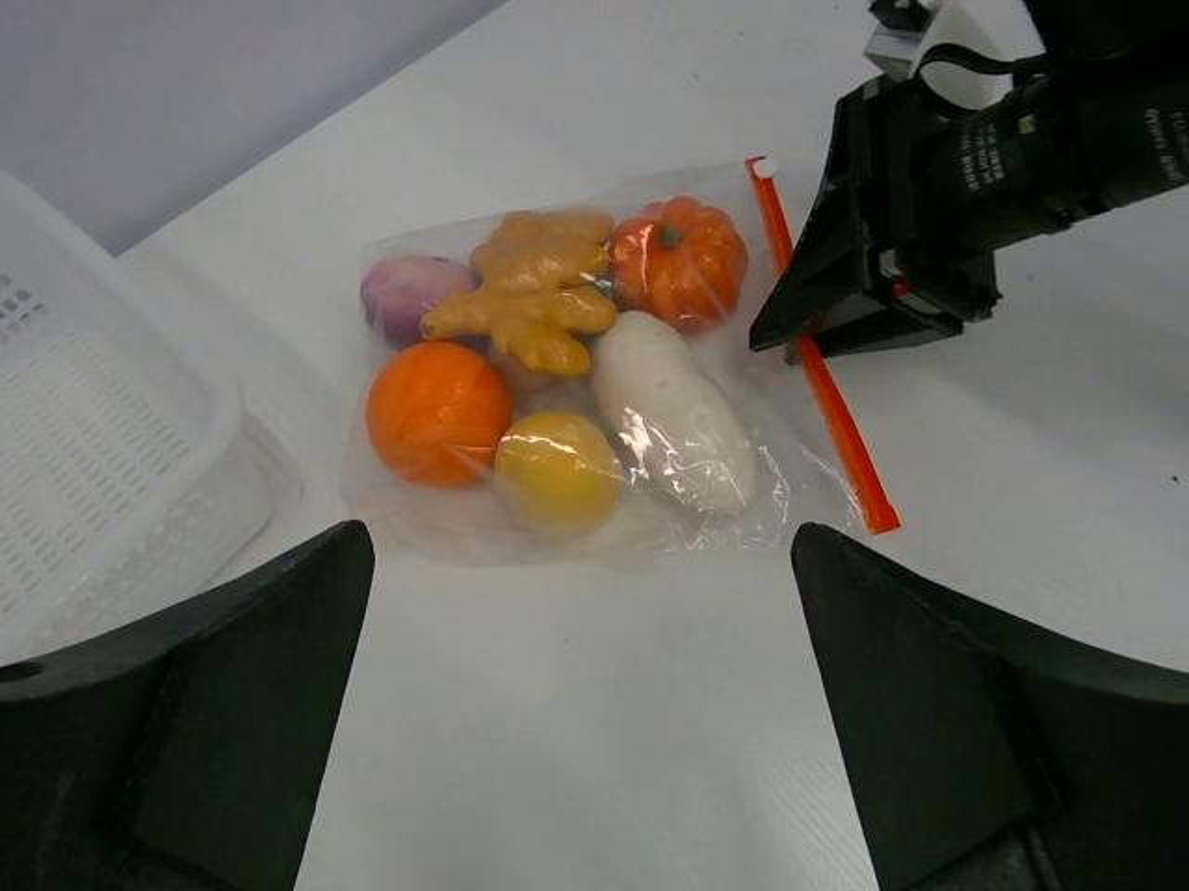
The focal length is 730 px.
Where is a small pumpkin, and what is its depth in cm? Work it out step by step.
Position in the image: (679, 260)
Edges: (613, 233), (740, 287)
Apparent size = √((740 − 613)² + (287 − 233)²) = 138 px
Physical size ≈ 7.8 cm
Distance = focal length × physical size ÷ apparent size = 730 × 7.8 ÷ 138 = 41.3 cm
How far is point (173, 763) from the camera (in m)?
0.08
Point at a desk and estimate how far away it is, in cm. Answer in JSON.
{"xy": [615, 743], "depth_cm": 32.8}
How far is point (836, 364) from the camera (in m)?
0.41
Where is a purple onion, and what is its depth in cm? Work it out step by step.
Position in the image: (413, 294)
Edges: (370, 324), (443, 258)
Apparent size = √((443 − 370)² + (324 − 258)²) = 98 px
Physical size ≈ 5.6 cm
Distance = focal length × physical size ÷ apparent size = 730 × 5.6 ÷ 98 = 41.7 cm
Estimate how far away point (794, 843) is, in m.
0.30
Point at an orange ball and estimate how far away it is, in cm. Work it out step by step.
Position in the image: (439, 414)
Edges: (405, 478), (468, 348)
Apparent size = √((468 − 405)² + (478 − 348)²) = 144 px
Physical size ≈ 7.3 cm
Distance = focal length × physical size ÷ apparent size = 730 × 7.3 ÷ 144 = 37.0 cm
